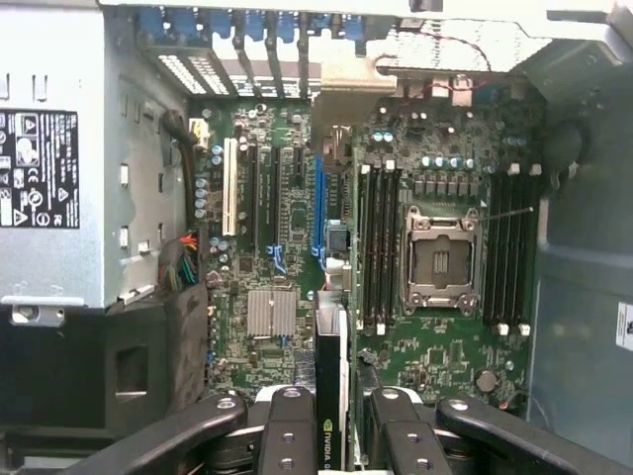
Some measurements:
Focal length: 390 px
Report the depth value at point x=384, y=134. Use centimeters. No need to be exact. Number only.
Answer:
36
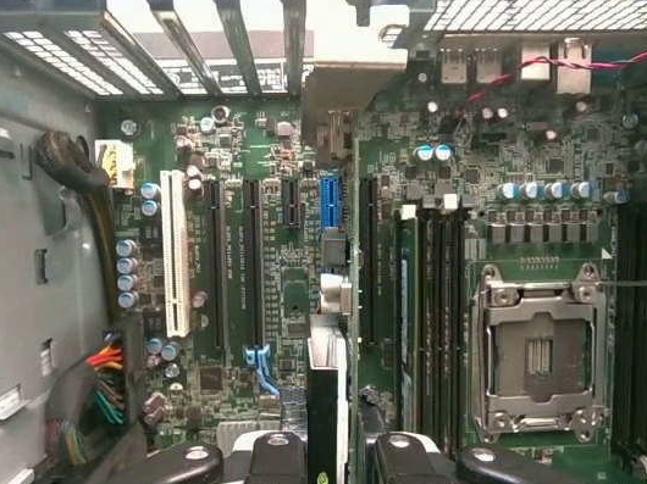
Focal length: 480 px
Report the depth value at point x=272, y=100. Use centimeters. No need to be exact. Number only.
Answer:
26
